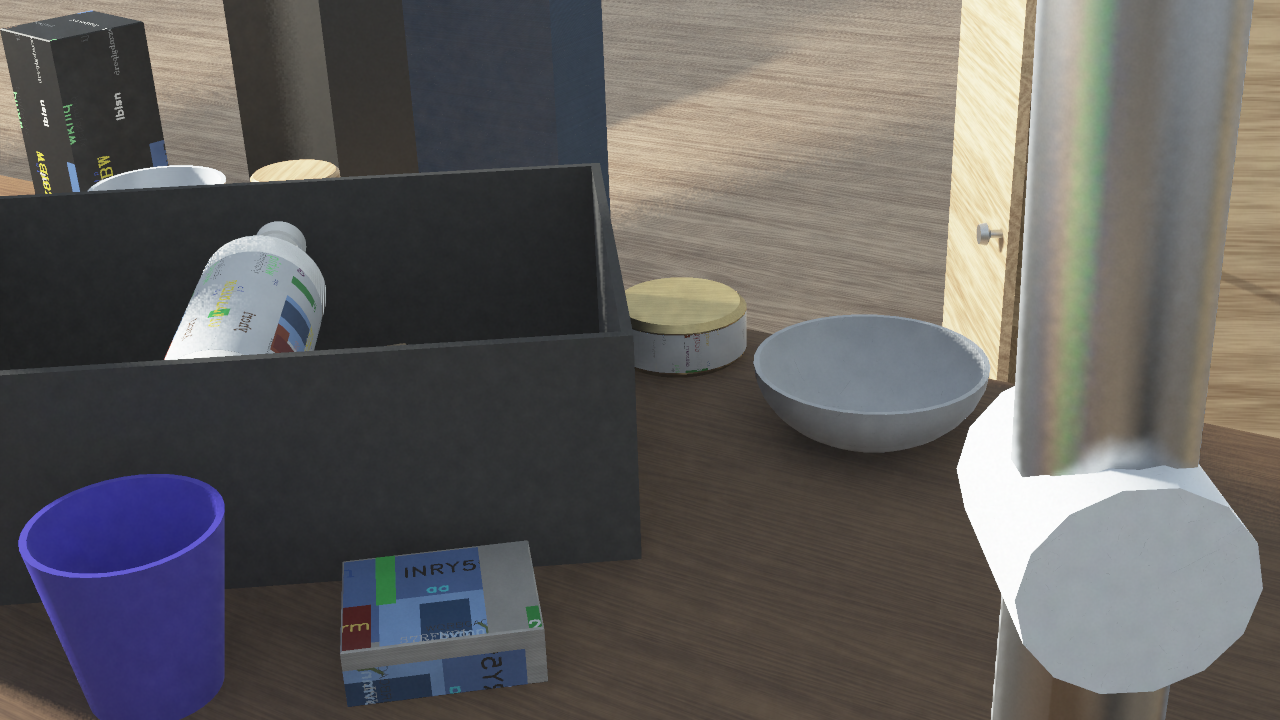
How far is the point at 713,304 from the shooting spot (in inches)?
36.22

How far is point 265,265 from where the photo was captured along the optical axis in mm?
783

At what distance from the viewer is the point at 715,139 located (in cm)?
372.2

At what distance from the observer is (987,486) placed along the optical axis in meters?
0.459

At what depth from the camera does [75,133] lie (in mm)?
1016

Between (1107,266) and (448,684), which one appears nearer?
(1107,266)

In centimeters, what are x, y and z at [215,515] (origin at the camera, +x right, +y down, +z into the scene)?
(-18.0, 6.6, 62.8)

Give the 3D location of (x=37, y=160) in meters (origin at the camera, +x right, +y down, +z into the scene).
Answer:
(-0.429, -0.142, 1.057)

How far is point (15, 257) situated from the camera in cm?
89.8

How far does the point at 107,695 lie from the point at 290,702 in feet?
0.243

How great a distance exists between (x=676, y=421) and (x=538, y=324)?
0.450 ft

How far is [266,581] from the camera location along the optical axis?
0.713m

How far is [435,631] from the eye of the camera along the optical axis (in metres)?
0.627

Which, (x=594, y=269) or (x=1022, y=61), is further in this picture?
(x=1022, y=61)

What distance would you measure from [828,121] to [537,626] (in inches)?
131.10

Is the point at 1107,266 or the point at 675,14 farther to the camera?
the point at 675,14

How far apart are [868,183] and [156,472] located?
9.279 feet
